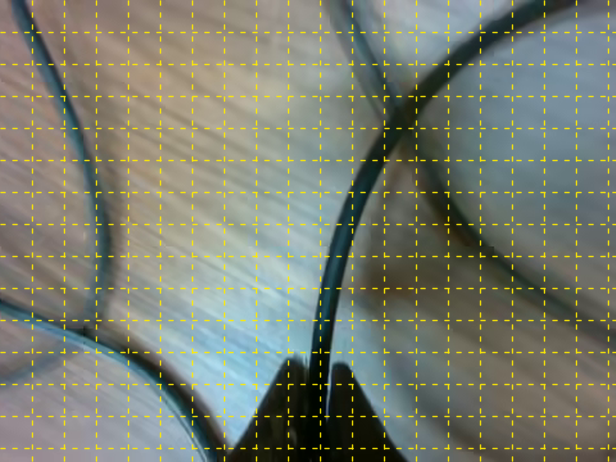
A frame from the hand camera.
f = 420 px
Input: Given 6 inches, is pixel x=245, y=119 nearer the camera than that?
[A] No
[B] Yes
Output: B
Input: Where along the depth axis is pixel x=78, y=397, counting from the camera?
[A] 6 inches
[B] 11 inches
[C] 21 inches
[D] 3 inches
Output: A
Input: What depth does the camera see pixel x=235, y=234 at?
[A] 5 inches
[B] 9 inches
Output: A
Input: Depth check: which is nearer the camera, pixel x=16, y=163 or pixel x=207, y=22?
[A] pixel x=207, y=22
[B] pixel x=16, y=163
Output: A
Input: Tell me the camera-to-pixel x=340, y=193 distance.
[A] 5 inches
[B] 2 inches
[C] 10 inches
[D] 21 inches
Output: A
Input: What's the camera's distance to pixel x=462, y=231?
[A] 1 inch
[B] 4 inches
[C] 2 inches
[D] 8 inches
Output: B
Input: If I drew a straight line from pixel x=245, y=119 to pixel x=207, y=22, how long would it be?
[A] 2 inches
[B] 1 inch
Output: B
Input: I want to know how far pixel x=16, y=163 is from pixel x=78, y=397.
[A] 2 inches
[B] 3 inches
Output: B
